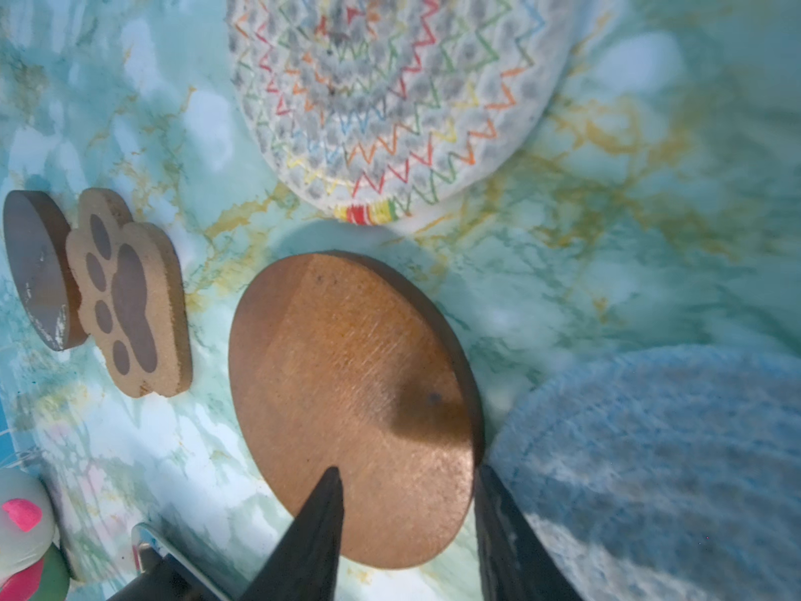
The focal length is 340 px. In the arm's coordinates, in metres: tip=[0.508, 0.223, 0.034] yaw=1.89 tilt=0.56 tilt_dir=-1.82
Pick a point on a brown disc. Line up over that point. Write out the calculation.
Brown disc: pixel (351, 379)
Going straight down, the gripper lands at: (412, 467)
Gap right in the picture: about -0.022 m
Gap up in the picture: about 0.023 m
Picture right, in the arm's axes = (cos(yaw), sin(yaw)) = (cos(1.89), sin(1.89)) = (-0.314, 0.949)
Picture up, in the arm's axes = (-sin(yaw), cos(yaw)) = (-0.949, -0.314)
Move = gap right * picture right + gap up * picture up = -0.022 * (-0.314, 0.949) + 0.023 * (-0.949, -0.314) = (-0.015, -0.028) m
Target = tip + move = (0.508, 0.223) + (-0.015, -0.028) = (0.493, 0.195) m
Distance to move = sqrt((-0.015)^2 + (-0.028)^2) = 0.032 m
Already lined up (within 0.02 m)? 0.032 >= 0.02, so no
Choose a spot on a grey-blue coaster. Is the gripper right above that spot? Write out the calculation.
Grey-blue coaster: pixel (675, 462)
Going straight down, the gripper lands at: (412, 467)
Gap right in the picture: about 0.063 m
Gap up in the picture: about 0.018 m
Picture right, in the arm's axes = (cos(yaw), sin(yaw)) = (cos(1.89), sin(1.89)) = (-0.314, 0.949)
Picture up, in the arm's axes = (-sin(yaw), cos(yaw)) = (-0.949, -0.314)
Move = gap right * picture right + gap up * picture up = 0.063 * (-0.314, 0.949) + 0.018 * (-0.949, -0.314) = (-0.037, 0.054) m
Target = tip + move = (0.508, 0.223) + (-0.037, 0.054) = (0.471, 0.277) m
Distance to move = sqrt((-0.037)^2 + 0.054^2) = 0.065 m
Lined up (within 0.02 m)? 0.065 >= 0.02, so no
